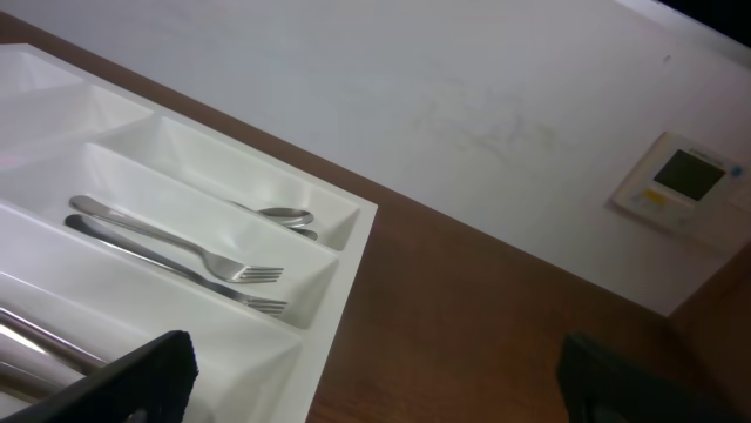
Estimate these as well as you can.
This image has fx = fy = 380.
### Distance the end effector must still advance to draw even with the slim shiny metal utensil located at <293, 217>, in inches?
About 11.9 inches, forward only.

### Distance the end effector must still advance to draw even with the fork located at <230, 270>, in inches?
About 8.0 inches, forward only.

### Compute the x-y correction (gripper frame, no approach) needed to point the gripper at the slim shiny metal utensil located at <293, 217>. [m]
Move the gripper 0.087 metres left and 0.109 metres down.

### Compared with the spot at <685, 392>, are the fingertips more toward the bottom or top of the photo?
The fingertips are closer to the top edge than the spot at <685, 392>.

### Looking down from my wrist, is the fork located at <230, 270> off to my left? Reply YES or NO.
YES.

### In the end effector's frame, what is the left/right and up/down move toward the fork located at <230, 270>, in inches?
To center the fork located at <230, 270> on the tool axis, the gripper moves 4.8 inches left and 4.4 inches down.

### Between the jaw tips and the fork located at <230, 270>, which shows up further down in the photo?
In the photo, the jaw tips appear further down.

